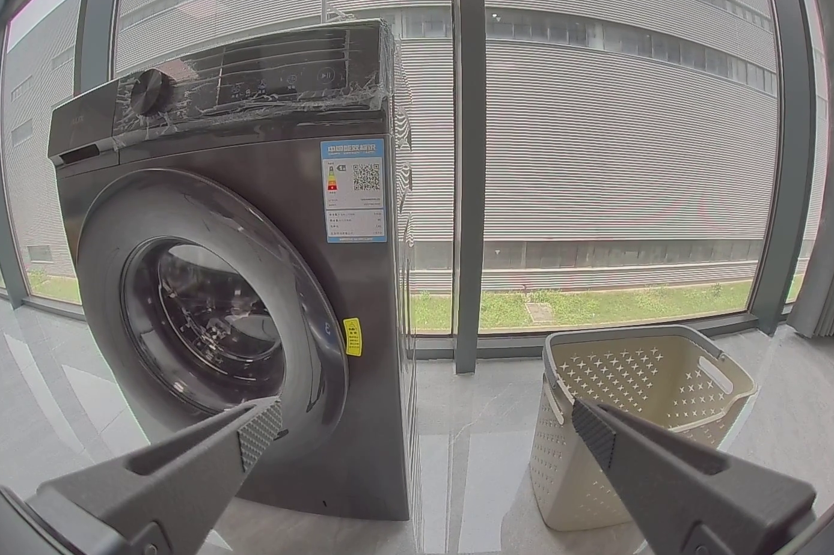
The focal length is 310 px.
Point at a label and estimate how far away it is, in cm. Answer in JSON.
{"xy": [353, 190], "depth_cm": 31.8}
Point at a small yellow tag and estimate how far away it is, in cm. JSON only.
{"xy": [353, 337], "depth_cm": 36.7}
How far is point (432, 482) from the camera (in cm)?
59.8
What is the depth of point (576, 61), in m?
0.810
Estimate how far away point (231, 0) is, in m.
0.811
